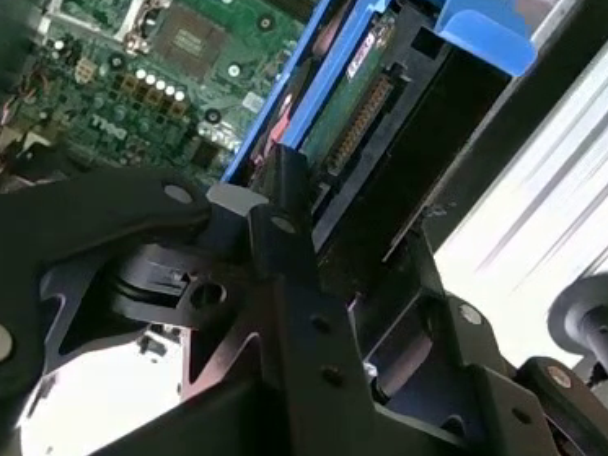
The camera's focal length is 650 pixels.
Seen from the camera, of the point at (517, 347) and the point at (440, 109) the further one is the point at (517, 347).
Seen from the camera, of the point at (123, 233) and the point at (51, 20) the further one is the point at (51, 20).
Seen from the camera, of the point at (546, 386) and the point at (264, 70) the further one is the point at (264, 70).
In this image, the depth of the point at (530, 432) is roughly 89 mm.
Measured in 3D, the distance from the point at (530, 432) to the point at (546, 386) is 26 mm.
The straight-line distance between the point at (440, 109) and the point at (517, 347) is 493 mm.
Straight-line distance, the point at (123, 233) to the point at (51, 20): 390 mm.
